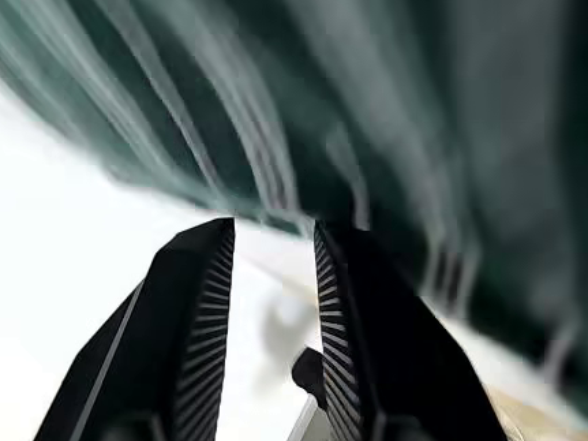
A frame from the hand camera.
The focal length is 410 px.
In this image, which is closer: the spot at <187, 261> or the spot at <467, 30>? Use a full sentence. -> The spot at <187, 261> and the spot at <467, 30> differ in depth, and the closer of them is the spot at <467, 30>.
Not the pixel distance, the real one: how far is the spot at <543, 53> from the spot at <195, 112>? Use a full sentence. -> Measured point to point, the spot at <543, 53> and the spot at <195, 112> are 0.07 m apart.
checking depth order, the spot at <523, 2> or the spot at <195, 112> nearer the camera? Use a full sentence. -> The nearer to the camera, of the spot at <523, 2> and the spot at <195, 112>, is the spot at <523, 2>.
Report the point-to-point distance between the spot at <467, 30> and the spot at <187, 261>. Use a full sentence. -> Between the spot at <467, 30> and the spot at <187, 261>, the distance is 0.06 m.
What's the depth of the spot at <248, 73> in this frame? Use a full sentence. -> The spot at <248, 73> appears at a camera distance of 0.07 m.
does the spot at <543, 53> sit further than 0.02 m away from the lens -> yes
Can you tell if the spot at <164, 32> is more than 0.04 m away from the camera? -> yes
